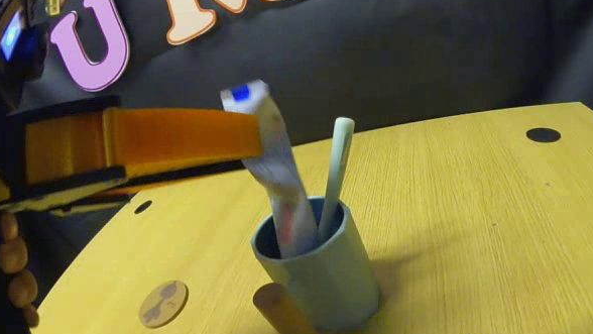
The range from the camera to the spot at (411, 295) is 23 cm.
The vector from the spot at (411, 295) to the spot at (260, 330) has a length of 15 cm.
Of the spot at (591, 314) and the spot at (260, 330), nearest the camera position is the spot at (591, 314).
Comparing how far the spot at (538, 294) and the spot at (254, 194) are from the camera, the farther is the spot at (254, 194).
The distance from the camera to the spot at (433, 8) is 46 cm.
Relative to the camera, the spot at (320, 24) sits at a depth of 54 cm.
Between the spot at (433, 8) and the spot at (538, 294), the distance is 52 cm.
